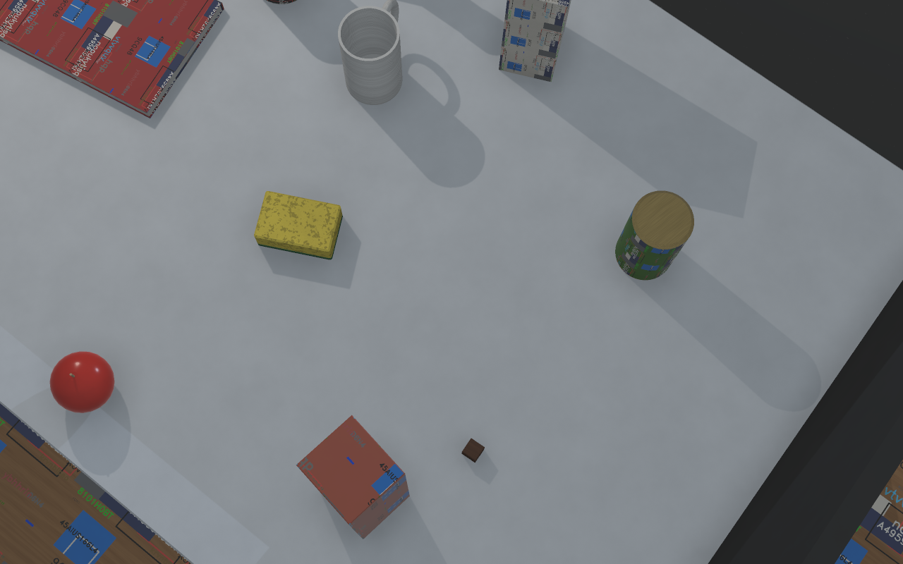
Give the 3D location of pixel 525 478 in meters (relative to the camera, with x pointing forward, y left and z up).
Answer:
(1.215, -0.081, -0.214)

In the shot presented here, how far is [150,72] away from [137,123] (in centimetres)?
6.4

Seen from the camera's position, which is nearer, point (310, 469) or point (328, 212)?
point (310, 469)

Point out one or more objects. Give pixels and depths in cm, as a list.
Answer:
- mug (372, 41): 132.4 cm
- box (356, 476): 100.6 cm

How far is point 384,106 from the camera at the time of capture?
133.8cm

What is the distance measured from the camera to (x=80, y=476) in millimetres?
1803

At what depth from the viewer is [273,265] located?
1279 millimetres

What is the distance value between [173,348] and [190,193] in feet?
0.611

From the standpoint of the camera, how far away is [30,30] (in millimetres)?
1341

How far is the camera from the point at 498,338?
1.259 meters

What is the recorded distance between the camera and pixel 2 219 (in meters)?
1.290

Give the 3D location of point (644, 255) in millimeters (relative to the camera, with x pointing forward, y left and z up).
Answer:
(1200, -208, 29)

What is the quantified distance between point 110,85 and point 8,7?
16.7 centimetres

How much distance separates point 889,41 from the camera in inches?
53.52

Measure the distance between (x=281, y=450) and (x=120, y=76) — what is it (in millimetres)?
488

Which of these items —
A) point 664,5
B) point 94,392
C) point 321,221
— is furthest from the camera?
point 664,5

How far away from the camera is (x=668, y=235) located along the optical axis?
45.96 inches

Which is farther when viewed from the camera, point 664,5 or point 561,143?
point 664,5
